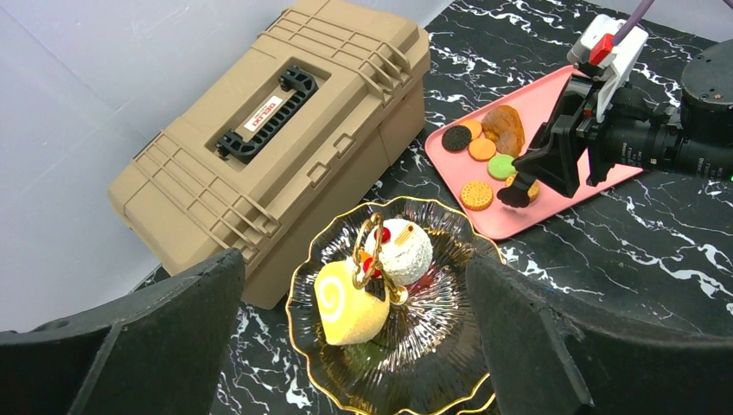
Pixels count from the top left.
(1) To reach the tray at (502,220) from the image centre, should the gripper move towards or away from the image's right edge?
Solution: towards
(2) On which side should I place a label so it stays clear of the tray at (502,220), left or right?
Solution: left
